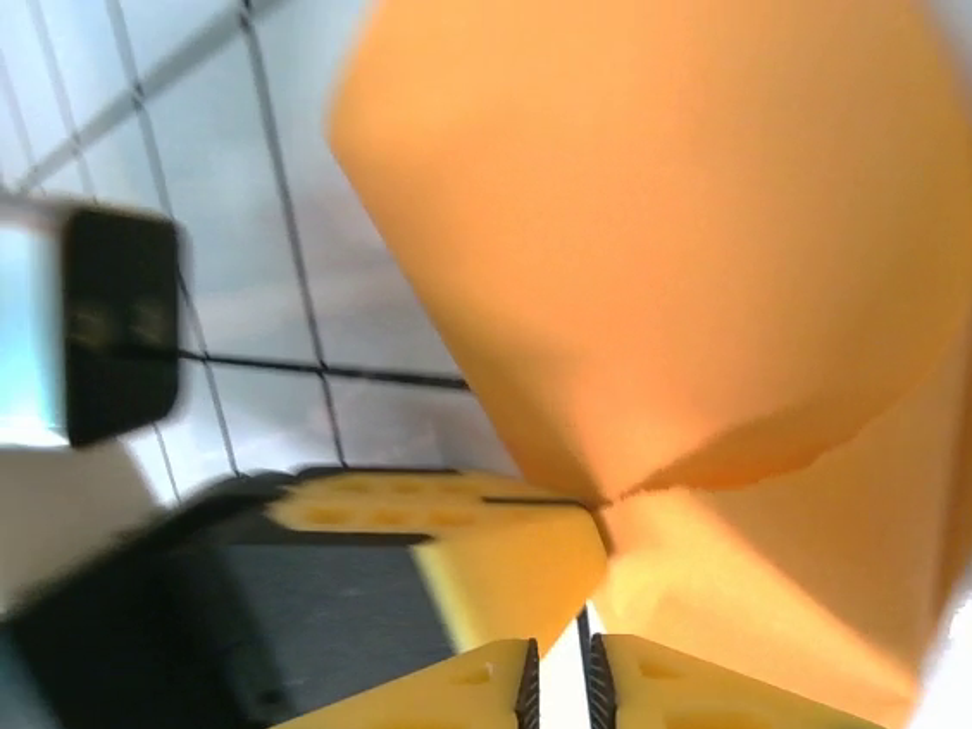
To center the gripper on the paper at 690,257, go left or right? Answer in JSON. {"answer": "right"}
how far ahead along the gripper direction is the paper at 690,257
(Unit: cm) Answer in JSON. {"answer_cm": 4.4}
